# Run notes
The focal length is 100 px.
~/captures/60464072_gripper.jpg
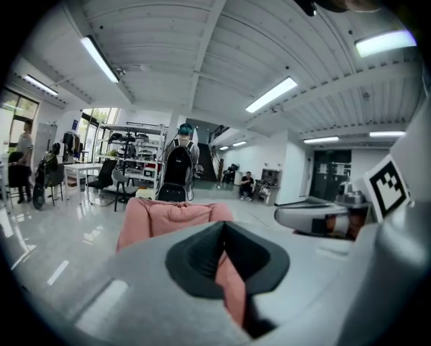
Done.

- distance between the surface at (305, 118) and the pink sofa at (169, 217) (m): 3.65
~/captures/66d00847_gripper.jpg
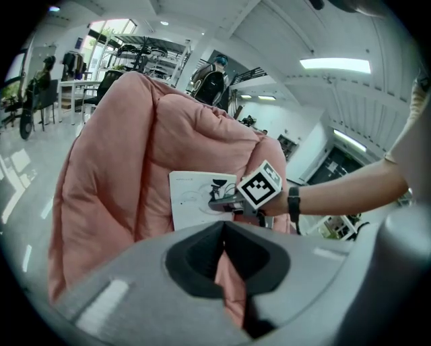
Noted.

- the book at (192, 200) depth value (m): 0.28
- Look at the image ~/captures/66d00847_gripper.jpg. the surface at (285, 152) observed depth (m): 3.04
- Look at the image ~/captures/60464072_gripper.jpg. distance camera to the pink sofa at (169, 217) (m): 0.50
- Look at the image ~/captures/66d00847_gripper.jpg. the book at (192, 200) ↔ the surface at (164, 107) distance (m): 0.26
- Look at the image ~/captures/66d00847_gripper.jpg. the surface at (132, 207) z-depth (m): 0.20
